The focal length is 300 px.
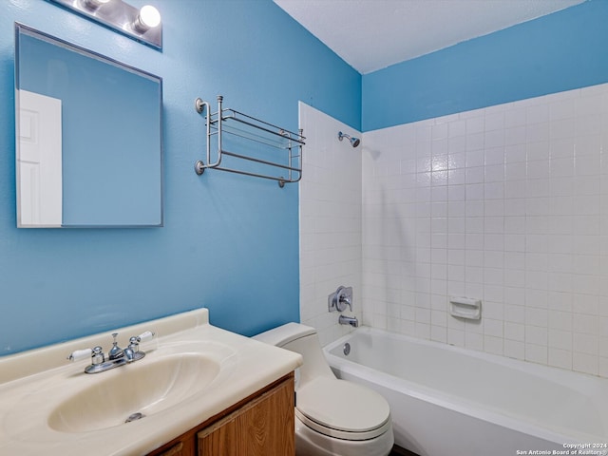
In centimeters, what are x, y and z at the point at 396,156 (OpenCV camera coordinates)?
(74, -57, 238)

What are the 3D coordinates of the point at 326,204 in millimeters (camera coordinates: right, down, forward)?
(158, -165, 2102)

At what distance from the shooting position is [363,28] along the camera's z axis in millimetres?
1924

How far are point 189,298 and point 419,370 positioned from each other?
5.84 feet

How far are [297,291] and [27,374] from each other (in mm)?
1263

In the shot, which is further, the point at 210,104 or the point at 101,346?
the point at 210,104

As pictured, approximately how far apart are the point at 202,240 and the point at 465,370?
1914 millimetres

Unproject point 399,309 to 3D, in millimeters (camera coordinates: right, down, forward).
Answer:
(758, 645, 2355)

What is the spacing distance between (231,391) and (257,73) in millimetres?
1492

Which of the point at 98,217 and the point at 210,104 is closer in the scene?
the point at 98,217

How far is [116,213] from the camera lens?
1026 mm

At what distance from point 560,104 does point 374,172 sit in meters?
1.21

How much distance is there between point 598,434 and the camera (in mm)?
1376

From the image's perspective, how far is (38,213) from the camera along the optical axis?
861 millimetres

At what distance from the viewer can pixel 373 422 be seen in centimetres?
125

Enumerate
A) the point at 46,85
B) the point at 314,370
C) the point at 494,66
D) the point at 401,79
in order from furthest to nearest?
the point at 401,79, the point at 494,66, the point at 314,370, the point at 46,85

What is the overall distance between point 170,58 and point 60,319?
102cm

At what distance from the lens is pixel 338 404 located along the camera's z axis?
4.58 ft

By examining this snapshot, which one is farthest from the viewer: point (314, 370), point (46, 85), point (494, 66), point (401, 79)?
point (401, 79)

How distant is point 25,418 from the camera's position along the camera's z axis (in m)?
0.66

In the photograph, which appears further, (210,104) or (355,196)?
(355,196)

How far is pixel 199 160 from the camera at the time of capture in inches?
50.9

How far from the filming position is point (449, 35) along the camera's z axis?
201 centimetres
